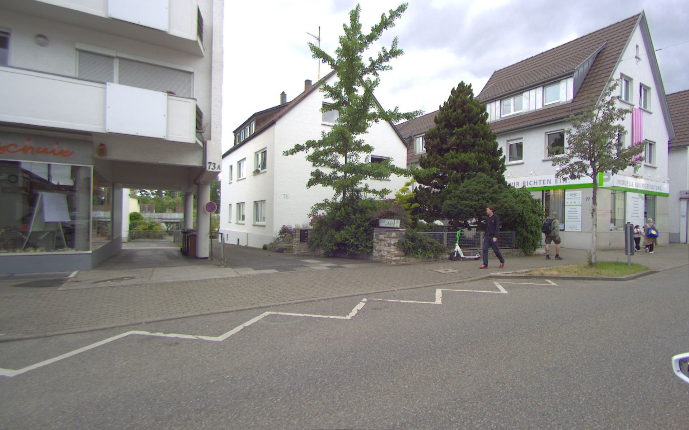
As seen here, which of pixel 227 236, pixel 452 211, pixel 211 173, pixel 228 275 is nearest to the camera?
pixel 228 275

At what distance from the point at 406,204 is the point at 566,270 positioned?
896 cm

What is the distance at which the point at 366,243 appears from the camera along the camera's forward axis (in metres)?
12.3

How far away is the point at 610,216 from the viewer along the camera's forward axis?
20.0 m

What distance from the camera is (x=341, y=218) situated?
43.2ft

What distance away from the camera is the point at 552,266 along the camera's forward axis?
35.0 feet

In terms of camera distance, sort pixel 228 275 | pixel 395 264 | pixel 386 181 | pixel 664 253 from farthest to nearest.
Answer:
pixel 386 181, pixel 664 253, pixel 395 264, pixel 228 275

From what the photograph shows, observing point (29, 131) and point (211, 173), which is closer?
point (29, 131)

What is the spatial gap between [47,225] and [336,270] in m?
8.18

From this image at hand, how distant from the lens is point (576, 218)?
18278 mm

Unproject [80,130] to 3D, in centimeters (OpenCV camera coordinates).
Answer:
(-689, -216, 915)

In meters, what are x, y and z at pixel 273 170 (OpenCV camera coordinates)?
(-4.07, -2.53, 19.46)

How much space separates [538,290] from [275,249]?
1208 cm

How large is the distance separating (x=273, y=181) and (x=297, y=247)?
18.4 feet

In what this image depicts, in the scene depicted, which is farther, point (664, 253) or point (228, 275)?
point (664, 253)

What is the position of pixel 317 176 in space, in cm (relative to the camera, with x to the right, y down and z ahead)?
(-109, -146, 1320)

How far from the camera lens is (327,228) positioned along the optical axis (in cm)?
1365

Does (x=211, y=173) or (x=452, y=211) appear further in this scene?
(x=452, y=211)

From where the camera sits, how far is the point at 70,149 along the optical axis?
9.10 meters

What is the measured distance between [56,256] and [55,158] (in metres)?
2.41

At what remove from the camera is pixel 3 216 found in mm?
12526

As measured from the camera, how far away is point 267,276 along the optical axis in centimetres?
852

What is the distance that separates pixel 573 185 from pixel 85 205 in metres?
20.7
